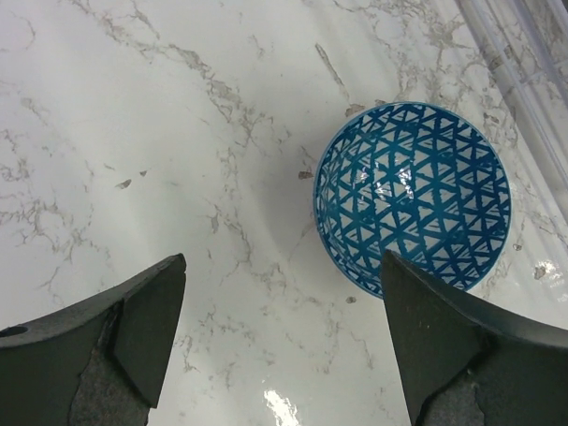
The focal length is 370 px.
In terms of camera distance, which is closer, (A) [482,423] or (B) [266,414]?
(A) [482,423]

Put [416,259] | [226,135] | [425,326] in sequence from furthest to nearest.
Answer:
[226,135] > [416,259] > [425,326]

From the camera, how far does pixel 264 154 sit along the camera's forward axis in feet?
0.866

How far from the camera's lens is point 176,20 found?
270 mm

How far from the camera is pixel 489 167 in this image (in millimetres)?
218

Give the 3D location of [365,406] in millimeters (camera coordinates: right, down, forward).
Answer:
(56, 134, 251)

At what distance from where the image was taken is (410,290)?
11.3 centimetres

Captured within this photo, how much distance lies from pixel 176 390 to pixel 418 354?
19.4 centimetres

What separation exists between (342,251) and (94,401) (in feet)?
0.551

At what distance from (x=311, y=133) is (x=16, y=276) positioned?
0.224m

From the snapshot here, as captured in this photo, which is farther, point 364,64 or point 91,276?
point 364,64

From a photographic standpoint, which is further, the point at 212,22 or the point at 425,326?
the point at 212,22

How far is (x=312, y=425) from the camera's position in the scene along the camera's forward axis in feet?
0.812

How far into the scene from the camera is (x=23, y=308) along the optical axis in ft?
0.793

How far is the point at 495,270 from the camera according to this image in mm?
267

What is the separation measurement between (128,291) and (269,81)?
208 millimetres

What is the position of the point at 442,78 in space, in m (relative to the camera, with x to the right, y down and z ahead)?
(0.121, -0.103, 0.280)

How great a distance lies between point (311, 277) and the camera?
0.257 metres

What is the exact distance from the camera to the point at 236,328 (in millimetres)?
250

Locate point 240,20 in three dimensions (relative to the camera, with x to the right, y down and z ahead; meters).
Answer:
(-0.033, -0.144, 0.273)

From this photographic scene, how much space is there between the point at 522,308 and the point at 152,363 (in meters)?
0.267

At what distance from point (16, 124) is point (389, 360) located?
0.309 metres

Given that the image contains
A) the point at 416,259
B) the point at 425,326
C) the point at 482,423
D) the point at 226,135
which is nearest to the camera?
the point at 482,423
